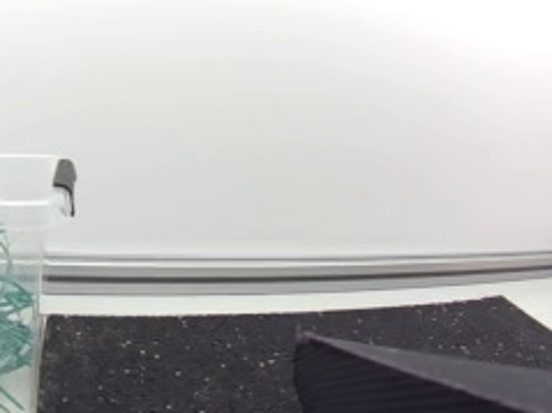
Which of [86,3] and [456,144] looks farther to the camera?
[456,144]

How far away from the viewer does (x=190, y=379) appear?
1.367 ft

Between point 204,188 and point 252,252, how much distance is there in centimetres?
11.2

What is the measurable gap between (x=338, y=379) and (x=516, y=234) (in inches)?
34.64

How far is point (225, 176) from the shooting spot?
0.650 m

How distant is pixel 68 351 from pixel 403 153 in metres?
0.524

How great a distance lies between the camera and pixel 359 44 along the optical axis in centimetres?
67.3

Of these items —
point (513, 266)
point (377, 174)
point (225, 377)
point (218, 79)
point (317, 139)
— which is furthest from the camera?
point (513, 266)

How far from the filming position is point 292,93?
0.654m

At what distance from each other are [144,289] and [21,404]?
0.273 m

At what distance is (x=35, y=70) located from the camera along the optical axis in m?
0.534

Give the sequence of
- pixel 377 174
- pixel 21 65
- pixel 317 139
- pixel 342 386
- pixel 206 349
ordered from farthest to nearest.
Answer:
pixel 377 174 → pixel 317 139 → pixel 21 65 → pixel 206 349 → pixel 342 386

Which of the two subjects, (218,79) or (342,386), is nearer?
(342,386)

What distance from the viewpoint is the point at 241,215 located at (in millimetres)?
671

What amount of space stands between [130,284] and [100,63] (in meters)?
0.263

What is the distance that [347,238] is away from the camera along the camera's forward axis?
0.739 meters

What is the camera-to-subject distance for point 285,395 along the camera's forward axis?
1.369 feet

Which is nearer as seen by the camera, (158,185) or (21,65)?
(21,65)

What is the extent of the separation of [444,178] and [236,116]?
34.7cm

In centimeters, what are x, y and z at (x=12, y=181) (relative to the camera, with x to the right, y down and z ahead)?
(-23.3, -2.3, 42.4)

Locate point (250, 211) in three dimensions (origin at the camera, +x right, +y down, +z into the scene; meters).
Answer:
(-0.032, 0.006, 0.674)

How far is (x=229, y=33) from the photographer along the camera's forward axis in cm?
60.7

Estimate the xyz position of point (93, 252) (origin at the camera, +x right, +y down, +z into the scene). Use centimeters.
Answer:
(-22.0, 5.7, 60.7)
